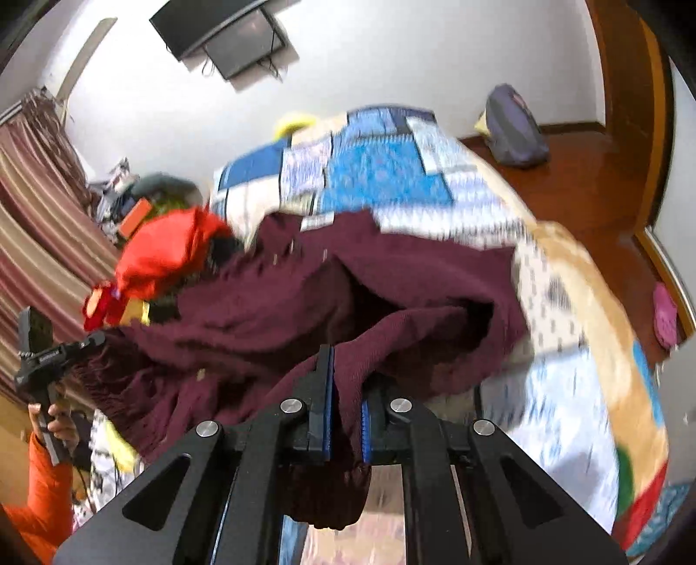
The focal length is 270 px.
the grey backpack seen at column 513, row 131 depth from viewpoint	94 cm.
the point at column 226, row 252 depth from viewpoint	55 cm.
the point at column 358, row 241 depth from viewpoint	38 cm.
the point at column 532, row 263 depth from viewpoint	25 cm.
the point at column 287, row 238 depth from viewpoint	41 cm.
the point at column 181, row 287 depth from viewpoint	48 cm.
